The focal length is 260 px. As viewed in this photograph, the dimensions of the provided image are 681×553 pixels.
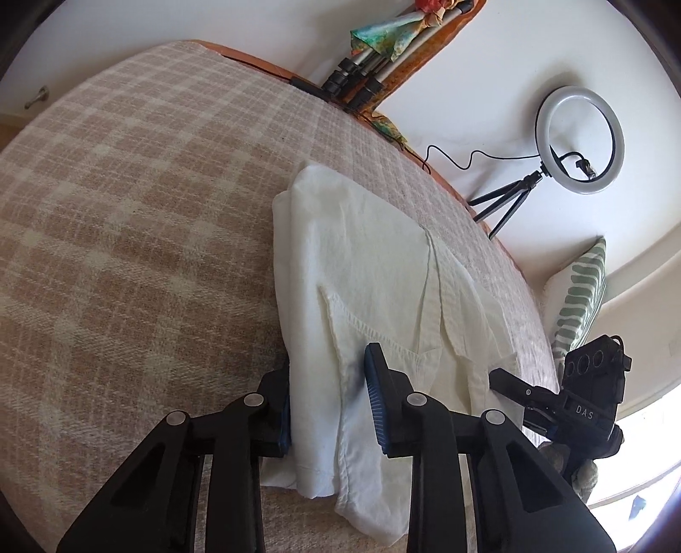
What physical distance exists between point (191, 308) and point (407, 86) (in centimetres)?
46.8

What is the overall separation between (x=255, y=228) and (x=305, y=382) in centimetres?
9.6

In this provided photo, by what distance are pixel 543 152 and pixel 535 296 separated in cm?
60.7

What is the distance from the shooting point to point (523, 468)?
45 millimetres

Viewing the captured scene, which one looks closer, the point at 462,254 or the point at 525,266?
the point at 462,254

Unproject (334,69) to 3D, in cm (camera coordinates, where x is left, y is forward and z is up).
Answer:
(0.2, 33.1, 35.7)

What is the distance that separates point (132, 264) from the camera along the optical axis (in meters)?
0.095

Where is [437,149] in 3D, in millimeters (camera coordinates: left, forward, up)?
(-208, 458, 272)

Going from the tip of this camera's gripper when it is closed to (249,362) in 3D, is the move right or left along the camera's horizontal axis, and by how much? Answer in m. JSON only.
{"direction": "left", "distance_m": 0.039}

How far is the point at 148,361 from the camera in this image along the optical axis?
8.4 centimetres

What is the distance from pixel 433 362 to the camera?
6.57 inches

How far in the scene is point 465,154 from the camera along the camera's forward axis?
1.505ft

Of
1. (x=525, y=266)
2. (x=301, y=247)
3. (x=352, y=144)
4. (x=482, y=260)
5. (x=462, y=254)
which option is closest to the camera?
(x=301, y=247)

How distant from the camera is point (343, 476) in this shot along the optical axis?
89mm

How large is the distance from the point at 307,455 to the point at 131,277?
0.349 feet

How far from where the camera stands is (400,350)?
0.151 meters

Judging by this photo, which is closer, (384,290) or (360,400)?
(360,400)

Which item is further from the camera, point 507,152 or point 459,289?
point 507,152

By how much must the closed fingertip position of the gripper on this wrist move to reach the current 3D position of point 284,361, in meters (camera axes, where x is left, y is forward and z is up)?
(0.025, -0.009, -0.004)

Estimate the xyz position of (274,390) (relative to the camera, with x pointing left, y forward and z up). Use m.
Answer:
(0.021, 0.084, -0.038)

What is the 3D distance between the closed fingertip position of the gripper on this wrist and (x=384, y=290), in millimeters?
53

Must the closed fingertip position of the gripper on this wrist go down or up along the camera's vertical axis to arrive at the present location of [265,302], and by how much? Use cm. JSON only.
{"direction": "up", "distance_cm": 2.4}

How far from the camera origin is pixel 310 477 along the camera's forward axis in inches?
3.01

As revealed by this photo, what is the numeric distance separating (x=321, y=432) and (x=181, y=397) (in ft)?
0.191

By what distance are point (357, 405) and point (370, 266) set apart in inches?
3.33

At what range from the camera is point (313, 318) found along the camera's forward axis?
0.367 ft

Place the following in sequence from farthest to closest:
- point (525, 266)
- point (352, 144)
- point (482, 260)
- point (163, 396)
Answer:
point (525, 266), point (482, 260), point (352, 144), point (163, 396)
